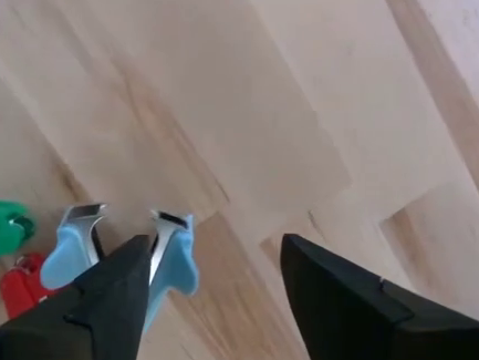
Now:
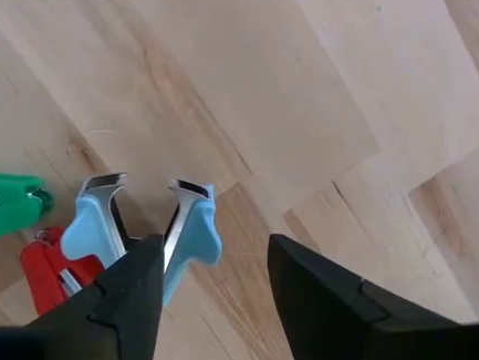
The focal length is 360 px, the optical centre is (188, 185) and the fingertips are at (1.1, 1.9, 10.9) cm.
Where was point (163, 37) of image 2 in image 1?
[146, 70]
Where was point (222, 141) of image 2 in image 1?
[202, 172]
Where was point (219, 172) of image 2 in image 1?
[198, 202]
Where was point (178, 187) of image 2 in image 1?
[158, 218]
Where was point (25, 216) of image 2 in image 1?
[6, 243]
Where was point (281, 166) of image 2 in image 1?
[259, 196]
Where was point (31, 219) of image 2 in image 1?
[12, 246]
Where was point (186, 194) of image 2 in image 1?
[166, 225]
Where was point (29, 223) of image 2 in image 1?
[9, 250]
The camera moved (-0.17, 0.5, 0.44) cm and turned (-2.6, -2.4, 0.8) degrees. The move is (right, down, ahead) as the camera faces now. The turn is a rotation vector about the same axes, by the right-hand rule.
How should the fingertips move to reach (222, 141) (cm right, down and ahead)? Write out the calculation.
Same point in image 1: (202, 172)
Lens distortion: small
With the camera's turn undone = (202, 172) rotated by (2.6, 2.4, -0.8) degrees = (217, 155)
Disparity in y = 155 - 141 = 14 px
Pixels from centre = 155 - 185 = -30 px
Depth = (focal length · move down - pixels from centre · move ahead) / disparity = (360 · 0.5 - (-30) · 0.44) / 14 = (180 - (-13.2)) / 14 = 193.2 / 14 = 13.8 cm
Right of the camera = (x - centre x) · depth / focal length = (222 - 188) · 13.8 / 360 = 1.3 cm
Down from the camera = (y - centre y) · depth / focal length = (141 - 185) · 13.8 / 360 = -1.7 cm
Offset = (right, down, depth) - fingertips = (1.3, -1.7, 13.8) - (1.1, 1.9, 10.9) = (0.2, -3.6, 2.9) cm
Would closing now pinch that exact spot? no
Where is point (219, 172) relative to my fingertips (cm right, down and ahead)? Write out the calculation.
Same point in image 1: (198, 202)
Lens distortion: small
With the camera's turn undone = (198, 202) rotated by (2.6, 2.4, -0.8) degrees = (213, 185)
Disparity in y = 185 - 172 = 13 px
Pixels from centre = 185 - 185 = 0 px
Depth = (focal length · move down - pixels from centre · move ahead) / disparity = (360 · 0.5 - 0 · 0.44) / 13 = (180 - 0) / 13 = 180 / 13 = 13.8 cm
Right of the camera = (x - centre x) · depth / focal length = (219 - 188) · 13.8 / 360 = 1.2 cm
Down from the camera = (y - centre y) · depth / focal length = (172 - 185) · 13.8 / 360 = -0.5 cm
Offset = (right, down, depth) - fingertips = (1.2, -0.5, 13.8) - (1.1, 1.9, 10.9) = (0.1, -2.4, 2.9) cm
Would closing now pinch that exact spot? no
